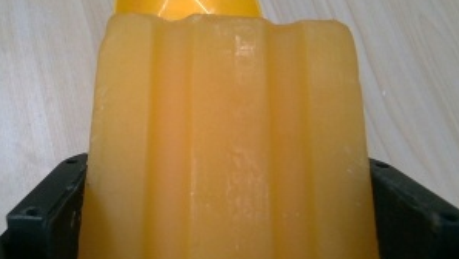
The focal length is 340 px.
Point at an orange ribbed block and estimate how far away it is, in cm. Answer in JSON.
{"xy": [227, 241], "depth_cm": 7.4}
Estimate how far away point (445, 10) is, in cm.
24.8
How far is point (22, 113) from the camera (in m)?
0.215
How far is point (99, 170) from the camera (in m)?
0.078
